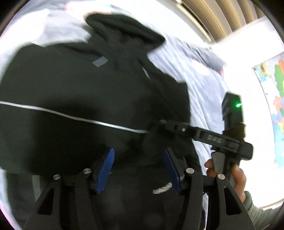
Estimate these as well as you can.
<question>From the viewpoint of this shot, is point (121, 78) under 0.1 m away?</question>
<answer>No.</answer>
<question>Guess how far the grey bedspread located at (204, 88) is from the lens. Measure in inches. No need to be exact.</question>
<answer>Approx. 18 in.</answer>
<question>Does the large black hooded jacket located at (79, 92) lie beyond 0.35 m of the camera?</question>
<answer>No.</answer>
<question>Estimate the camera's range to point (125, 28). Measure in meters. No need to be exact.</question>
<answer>Approx. 0.27 m.</answer>
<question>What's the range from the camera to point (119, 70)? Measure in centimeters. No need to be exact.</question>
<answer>Approx. 25 cm.</answer>
